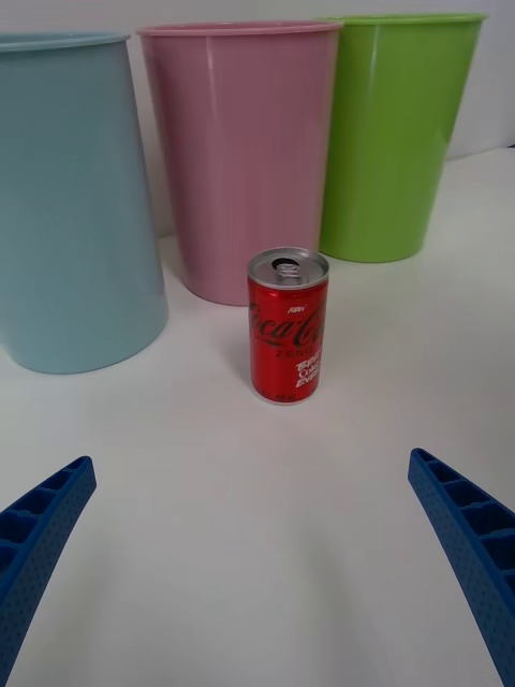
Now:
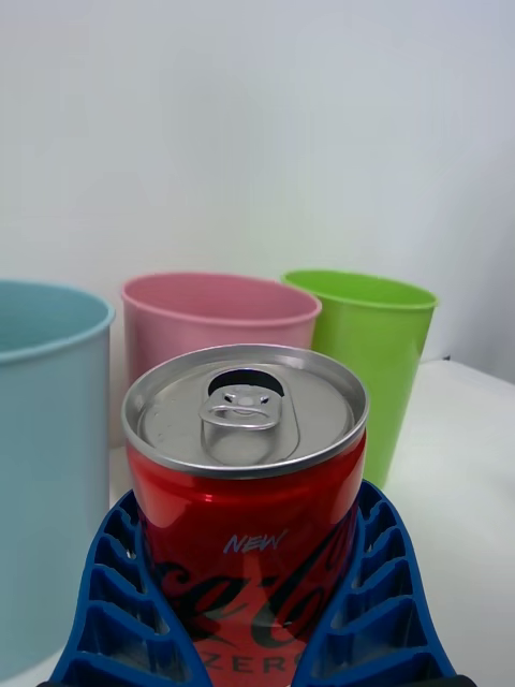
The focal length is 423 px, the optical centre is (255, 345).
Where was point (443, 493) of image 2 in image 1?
[481, 255]
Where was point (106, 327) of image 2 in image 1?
[122, 41]
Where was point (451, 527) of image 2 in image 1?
[483, 278]
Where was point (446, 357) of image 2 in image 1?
[510, 146]
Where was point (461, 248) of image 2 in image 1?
out of view
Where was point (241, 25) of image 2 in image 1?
out of view
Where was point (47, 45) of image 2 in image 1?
out of view
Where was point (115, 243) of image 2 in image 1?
out of view
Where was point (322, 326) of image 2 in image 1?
[351, 64]
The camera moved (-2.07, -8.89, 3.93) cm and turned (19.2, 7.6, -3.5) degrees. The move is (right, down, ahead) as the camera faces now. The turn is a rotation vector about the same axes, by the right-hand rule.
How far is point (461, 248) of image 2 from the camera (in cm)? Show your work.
In image 1: out of view, so can't triangulate
Depth by eye ≈ 76.8 cm
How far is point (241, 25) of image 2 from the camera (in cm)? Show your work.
In image 1: out of view, so can't triangulate
Depth by eye ≈ 43.4 cm
